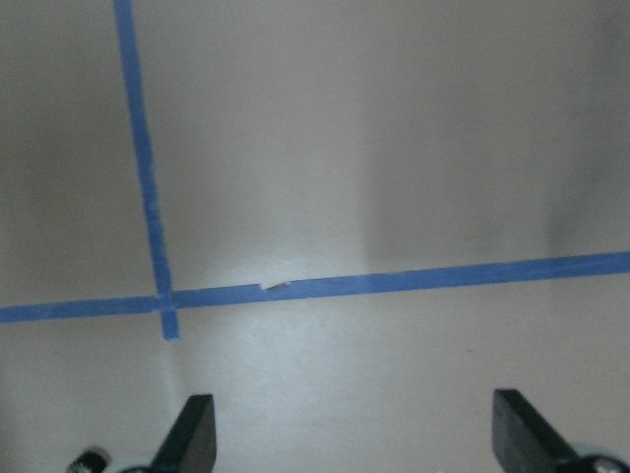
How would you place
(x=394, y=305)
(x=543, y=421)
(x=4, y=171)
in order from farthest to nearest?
1. (x=4, y=171)
2. (x=394, y=305)
3. (x=543, y=421)

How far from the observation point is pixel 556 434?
0.116 meters

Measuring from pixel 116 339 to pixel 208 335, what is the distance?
56 mm

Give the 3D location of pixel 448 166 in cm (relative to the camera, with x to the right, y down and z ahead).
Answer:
(6.2, -3.3, 21.5)

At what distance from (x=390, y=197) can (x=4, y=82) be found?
21.8 centimetres

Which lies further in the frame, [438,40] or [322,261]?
[322,261]

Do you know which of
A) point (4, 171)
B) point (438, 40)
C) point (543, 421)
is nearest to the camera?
point (543, 421)

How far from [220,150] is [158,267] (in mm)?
73

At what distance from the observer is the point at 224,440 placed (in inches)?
10.22

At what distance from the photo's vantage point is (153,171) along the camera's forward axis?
0.792ft

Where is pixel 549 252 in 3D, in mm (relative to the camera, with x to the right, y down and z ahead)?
(108, 8, 213)

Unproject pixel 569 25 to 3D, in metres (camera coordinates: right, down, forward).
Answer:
(0.109, -0.091, 0.197)

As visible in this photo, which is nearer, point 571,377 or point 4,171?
point 571,377

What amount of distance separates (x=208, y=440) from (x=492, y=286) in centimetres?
14.8

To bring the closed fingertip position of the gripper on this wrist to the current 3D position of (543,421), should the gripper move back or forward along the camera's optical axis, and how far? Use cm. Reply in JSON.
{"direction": "back", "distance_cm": 3.8}

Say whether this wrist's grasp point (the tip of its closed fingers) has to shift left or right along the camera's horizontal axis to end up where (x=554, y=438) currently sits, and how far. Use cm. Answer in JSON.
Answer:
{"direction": "right", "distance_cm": 4.7}

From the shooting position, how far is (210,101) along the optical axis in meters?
0.230

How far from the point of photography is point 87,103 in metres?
0.242

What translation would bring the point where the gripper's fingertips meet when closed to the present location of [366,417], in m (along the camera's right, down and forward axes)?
(0.014, 0.038, 0.082)

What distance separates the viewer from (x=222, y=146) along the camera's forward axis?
23.2cm

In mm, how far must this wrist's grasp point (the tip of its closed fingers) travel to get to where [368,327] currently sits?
76

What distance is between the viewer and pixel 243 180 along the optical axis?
233mm

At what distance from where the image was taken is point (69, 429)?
277 mm

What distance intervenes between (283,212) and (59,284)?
14.0 centimetres

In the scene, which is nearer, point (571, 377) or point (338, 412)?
point (571, 377)

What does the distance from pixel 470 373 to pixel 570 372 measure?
47 millimetres

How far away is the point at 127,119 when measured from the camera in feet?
0.785
